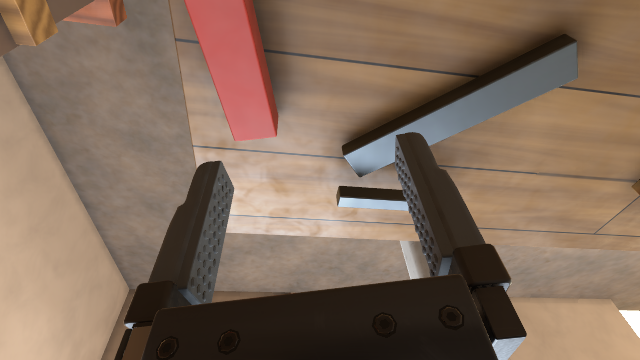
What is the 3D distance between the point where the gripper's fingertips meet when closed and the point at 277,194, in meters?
0.267

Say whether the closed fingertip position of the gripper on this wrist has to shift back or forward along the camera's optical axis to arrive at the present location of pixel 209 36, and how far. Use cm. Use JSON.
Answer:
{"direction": "forward", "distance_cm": 9.6}

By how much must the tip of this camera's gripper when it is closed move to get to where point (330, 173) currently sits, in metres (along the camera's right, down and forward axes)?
(0.016, 0.000, 0.241)

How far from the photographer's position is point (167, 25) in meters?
0.971

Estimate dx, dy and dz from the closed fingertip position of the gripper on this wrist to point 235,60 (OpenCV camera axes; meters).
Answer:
(-0.060, -0.083, 0.108)

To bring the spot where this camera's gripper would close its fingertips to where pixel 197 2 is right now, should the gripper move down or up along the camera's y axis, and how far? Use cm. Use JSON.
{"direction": "up", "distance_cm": 11.1}

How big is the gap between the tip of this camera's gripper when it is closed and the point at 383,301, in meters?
0.074

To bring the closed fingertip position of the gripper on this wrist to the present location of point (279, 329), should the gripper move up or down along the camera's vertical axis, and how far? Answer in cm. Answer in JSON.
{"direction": "down", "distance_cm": 3.8}

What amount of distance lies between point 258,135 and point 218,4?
0.355 feet

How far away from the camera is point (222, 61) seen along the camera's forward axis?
9.39 inches

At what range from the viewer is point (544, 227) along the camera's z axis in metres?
0.468

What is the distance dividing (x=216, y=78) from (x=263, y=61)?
0.041m

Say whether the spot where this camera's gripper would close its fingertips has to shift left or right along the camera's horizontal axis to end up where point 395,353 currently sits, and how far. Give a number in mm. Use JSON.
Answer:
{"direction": "right", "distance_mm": 18}

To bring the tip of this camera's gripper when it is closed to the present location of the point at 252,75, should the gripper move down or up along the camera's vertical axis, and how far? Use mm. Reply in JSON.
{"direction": "up", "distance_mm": 75}

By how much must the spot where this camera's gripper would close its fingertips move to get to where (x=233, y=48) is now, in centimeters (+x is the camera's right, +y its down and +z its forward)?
(-6.0, -9.0, 10.2)

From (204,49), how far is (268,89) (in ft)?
0.192

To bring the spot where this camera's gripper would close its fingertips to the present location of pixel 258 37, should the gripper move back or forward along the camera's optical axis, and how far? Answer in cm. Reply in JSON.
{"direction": "forward", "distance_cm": 11.9}

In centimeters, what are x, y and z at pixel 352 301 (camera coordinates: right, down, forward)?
(0.7, 2.6, 6.6)

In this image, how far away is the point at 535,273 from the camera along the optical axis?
7.138ft

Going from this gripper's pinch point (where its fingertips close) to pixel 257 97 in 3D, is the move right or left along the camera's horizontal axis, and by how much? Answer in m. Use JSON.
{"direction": "left", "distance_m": 0.048}
